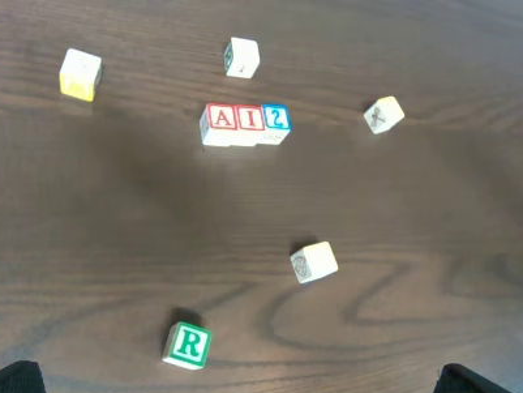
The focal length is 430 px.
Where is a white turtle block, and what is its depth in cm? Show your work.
Position in the image: (384, 115)
Edges: (368, 124), (398, 106)
Size in pixels = sqrt((398 - 368)^2 + (124 - 106)^2) = 35 px
Real size: about 4.0 cm
Distance from the camera = focal length * real size / size in pixels = 430 * 4.0 / 35 = 49.1 cm
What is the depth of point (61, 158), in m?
0.383
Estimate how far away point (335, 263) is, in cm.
41.2
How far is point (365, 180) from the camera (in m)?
0.498
